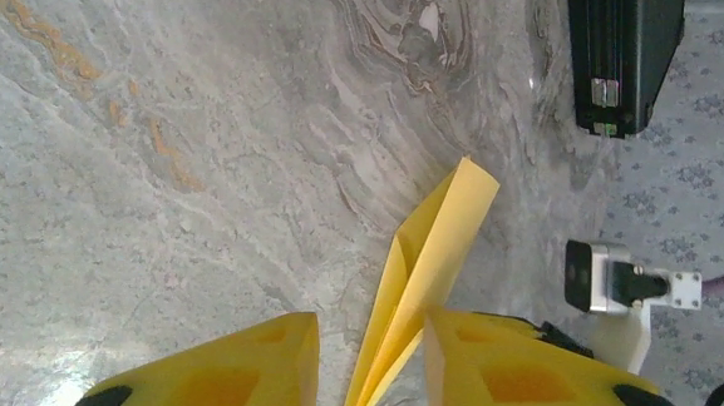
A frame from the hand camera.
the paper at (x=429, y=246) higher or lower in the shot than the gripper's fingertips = Higher.
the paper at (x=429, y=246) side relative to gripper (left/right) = Right.
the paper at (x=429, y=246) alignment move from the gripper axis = Right: 36 millimeters, down: 104 millimeters.
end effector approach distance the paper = 171 millimeters.
